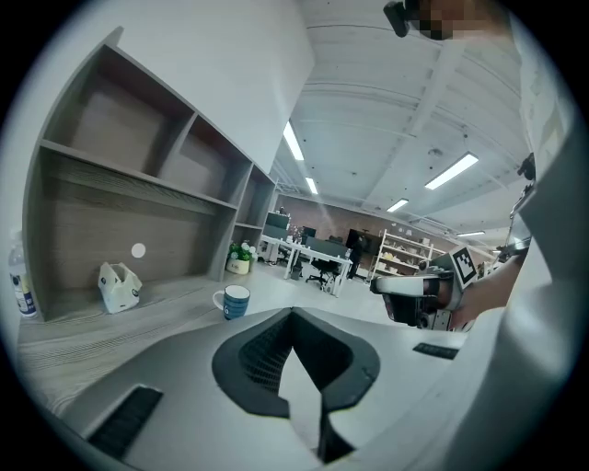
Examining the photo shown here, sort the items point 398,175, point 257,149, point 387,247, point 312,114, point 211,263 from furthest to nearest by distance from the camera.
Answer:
point 387,247 → point 398,175 → point 312,114 → point 257,149 → point 211,263

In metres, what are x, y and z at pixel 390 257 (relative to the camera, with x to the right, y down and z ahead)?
(3.631, 0.859, 4.612)

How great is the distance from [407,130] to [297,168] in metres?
2.96

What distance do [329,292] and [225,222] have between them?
8.958 feet

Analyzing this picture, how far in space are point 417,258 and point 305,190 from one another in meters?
5.19

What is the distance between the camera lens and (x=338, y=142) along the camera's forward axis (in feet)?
7.86

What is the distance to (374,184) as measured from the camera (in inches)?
140.36

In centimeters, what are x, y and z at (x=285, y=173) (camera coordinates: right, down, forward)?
(-29.0, -201.1, 433.3)

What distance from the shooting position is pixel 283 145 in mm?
2948

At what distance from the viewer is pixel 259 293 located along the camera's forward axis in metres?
0.61

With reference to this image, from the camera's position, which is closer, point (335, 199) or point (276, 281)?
point (276, 281)

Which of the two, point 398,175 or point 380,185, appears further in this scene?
point 380,185

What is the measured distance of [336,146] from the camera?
2554mm

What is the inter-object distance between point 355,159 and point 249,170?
3.07 m

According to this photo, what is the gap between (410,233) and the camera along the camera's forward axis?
455.8 centimetres

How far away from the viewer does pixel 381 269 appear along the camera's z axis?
4.69 m

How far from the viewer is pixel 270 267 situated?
3.56 m

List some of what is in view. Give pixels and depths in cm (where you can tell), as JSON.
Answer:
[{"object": "cup", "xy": [236, 300], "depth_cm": 35.4}, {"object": "bottle", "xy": [24, 285]}]
